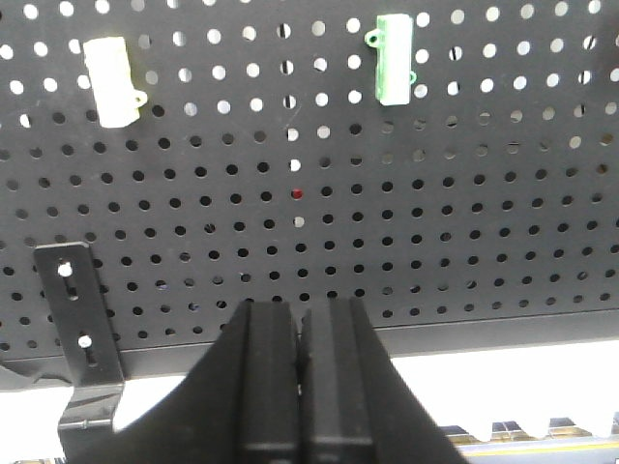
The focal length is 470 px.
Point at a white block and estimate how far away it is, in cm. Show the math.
Position in the image: (111, 78)
Edges: (106, 38), (127, 124)
Apparent size = √((127 - 106)² + (124 - 38)²) = 89 px
Physical size ≈ 3.8 cm
Distance from the camera = focal length · physical size / apparent size = 470 · 3.8 / 89 = 20.1 cm
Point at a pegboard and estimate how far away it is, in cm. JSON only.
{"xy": [318, 223], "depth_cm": 26.1}
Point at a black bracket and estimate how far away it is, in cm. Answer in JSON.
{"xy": [78, 333], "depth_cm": 27.9}
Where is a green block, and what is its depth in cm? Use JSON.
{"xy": [392, 58], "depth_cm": 21.2}
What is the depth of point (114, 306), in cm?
27.6
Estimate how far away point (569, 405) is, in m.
0.28
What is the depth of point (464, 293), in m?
0.28
